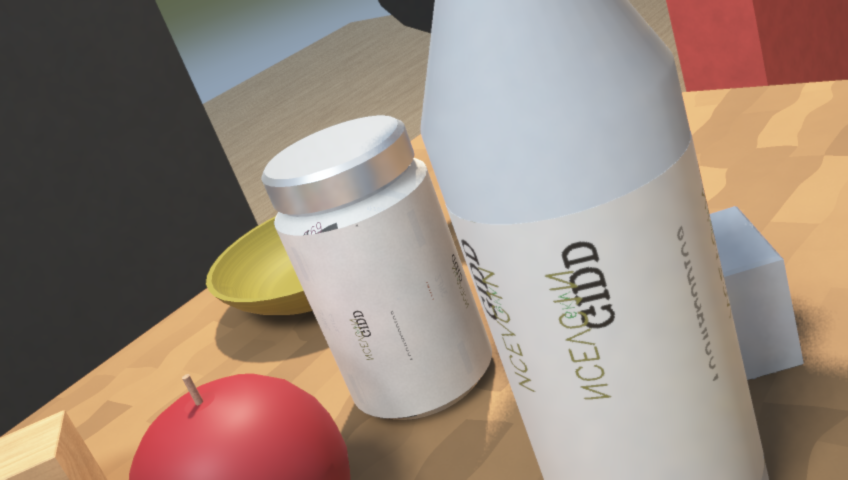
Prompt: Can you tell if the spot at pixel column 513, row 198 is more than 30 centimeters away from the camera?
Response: No

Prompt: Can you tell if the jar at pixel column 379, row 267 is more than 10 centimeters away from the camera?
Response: Yes

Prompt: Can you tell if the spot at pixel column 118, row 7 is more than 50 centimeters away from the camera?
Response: Yes

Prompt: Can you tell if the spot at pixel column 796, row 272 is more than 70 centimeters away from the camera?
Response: No

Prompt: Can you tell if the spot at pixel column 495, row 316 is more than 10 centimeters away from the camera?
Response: Yes

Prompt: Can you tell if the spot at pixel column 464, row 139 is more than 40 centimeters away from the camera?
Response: No

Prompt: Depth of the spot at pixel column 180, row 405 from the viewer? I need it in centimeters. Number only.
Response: 28.2

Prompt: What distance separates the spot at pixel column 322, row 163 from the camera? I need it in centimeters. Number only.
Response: 31.0

